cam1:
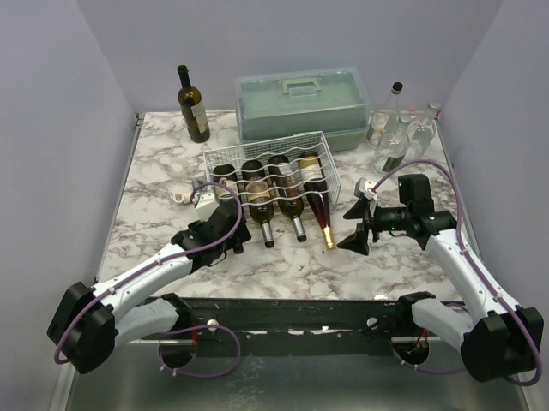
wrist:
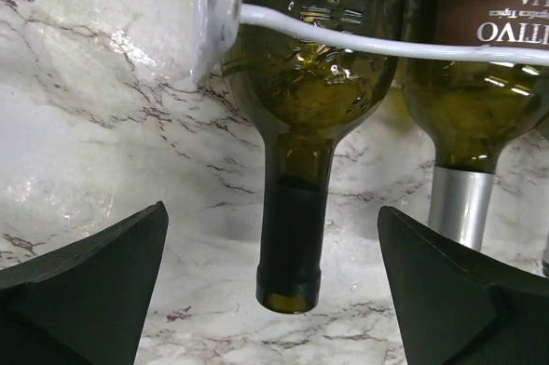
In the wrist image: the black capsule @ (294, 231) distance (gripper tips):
1.4 cm.
